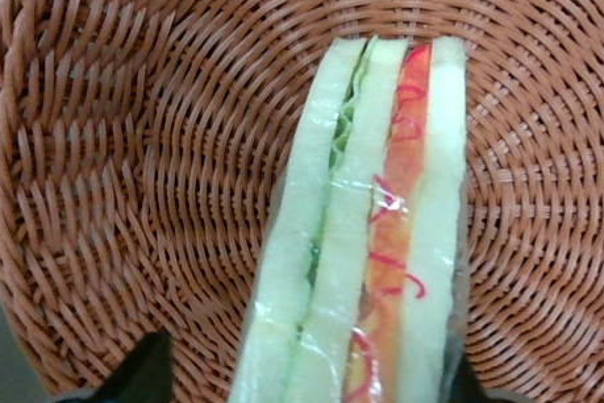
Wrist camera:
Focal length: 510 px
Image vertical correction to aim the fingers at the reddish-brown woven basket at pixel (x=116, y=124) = up
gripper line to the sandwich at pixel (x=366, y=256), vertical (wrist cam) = up by 38 millimeters
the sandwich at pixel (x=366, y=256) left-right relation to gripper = right
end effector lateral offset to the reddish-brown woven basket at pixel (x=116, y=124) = left by 78 millimeters
